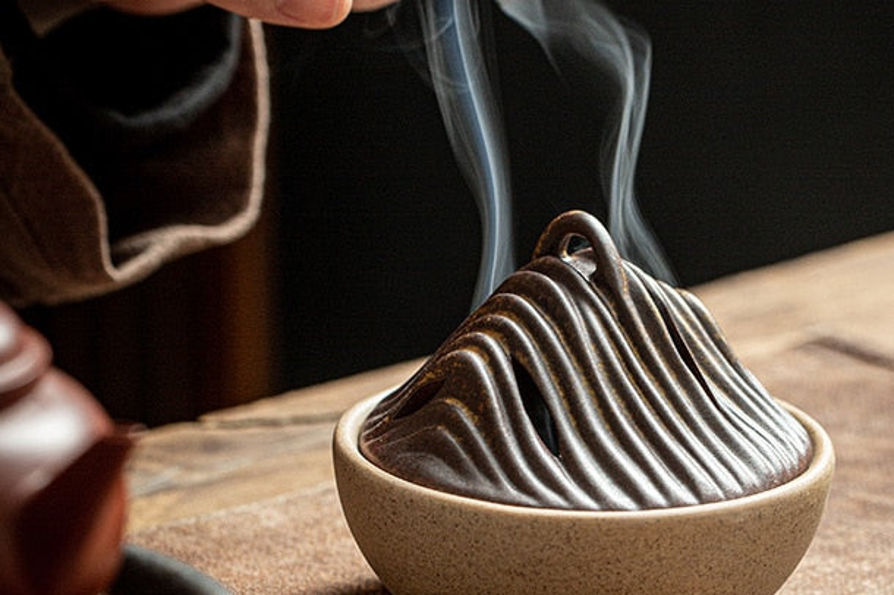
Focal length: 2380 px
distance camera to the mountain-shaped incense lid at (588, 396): 530 mm
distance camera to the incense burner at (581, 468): 517 mm
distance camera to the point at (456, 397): 528 mm
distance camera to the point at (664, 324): 545 mm
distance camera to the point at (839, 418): 733 mm
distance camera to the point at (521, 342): 532 mm
